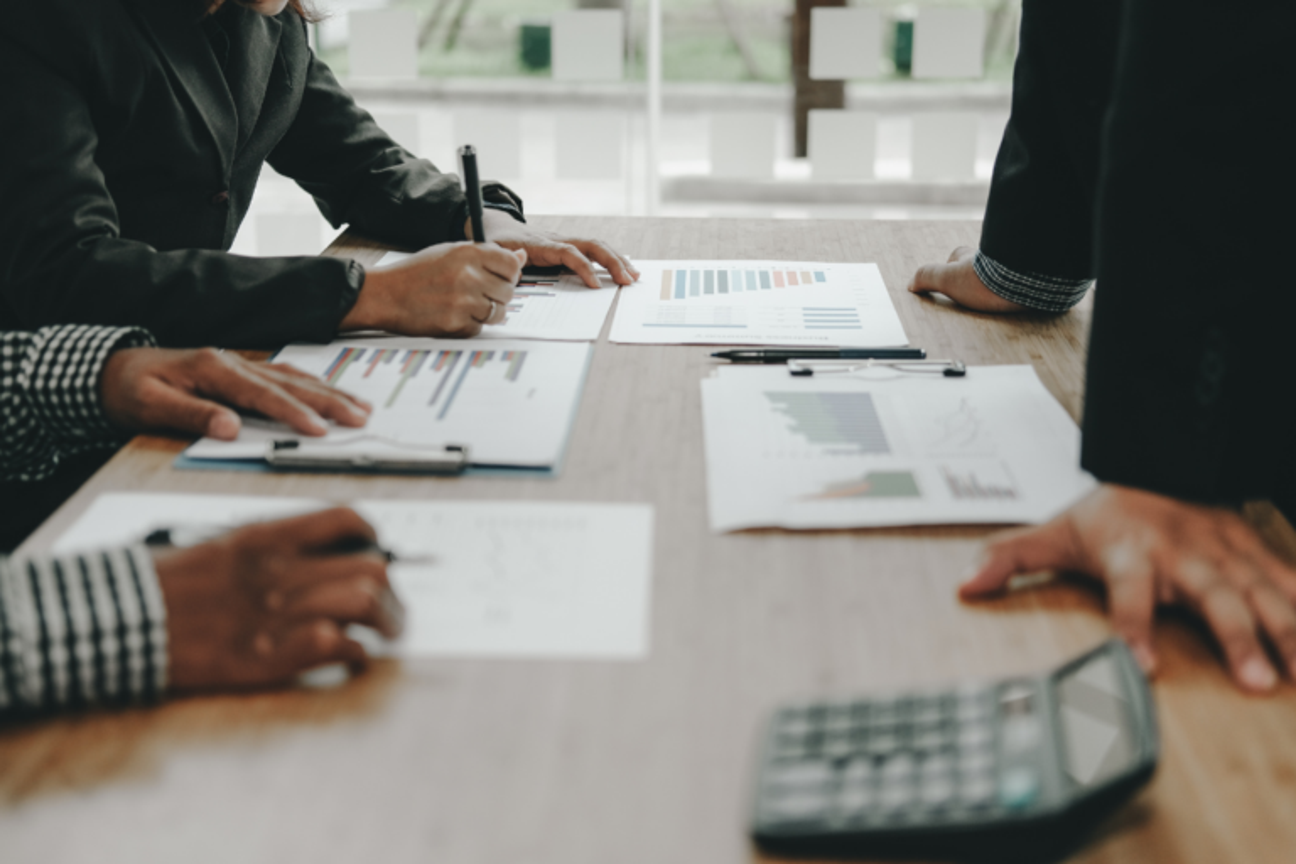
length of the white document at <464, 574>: 28.3 cm
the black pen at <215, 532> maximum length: 14.2 cm
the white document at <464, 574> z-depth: 76.8 cm
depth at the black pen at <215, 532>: 77.2 cm
